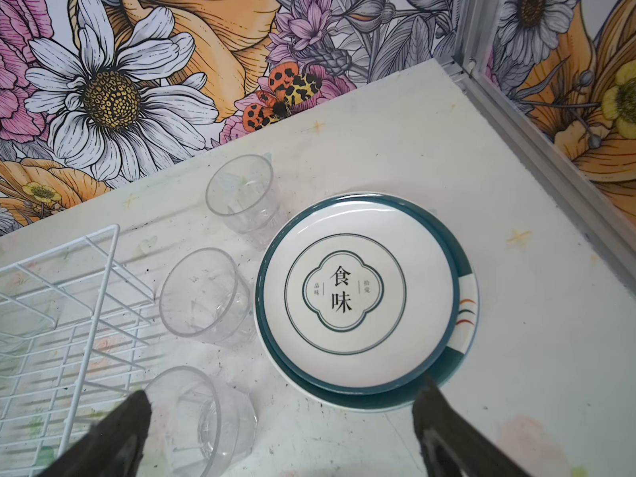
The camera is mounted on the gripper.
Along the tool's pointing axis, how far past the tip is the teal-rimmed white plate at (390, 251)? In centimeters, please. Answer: 17.3
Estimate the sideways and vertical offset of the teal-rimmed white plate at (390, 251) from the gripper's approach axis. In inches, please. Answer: right: 4.4, down: 1.2
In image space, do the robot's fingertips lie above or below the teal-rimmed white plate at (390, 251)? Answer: below
